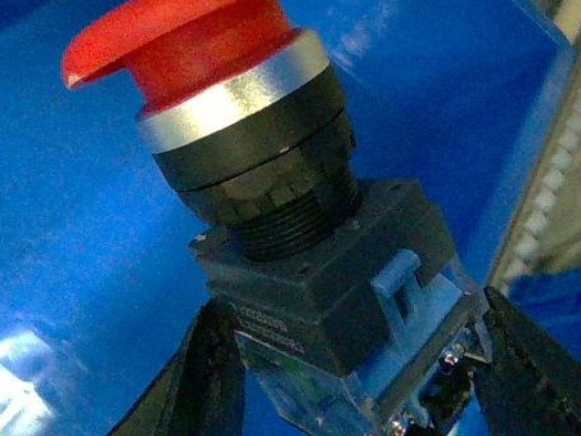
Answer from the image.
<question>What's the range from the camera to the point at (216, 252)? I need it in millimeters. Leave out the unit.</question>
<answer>89</answer>
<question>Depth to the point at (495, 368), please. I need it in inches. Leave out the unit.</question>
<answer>3.3</answer>
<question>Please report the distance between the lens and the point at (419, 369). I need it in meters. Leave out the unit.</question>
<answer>0.082</answer>
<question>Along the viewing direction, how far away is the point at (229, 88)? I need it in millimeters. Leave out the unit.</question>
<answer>67</answer>
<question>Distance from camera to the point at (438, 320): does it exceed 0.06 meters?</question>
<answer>Yes.</answer>
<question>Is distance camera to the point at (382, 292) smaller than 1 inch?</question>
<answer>No.</answer>
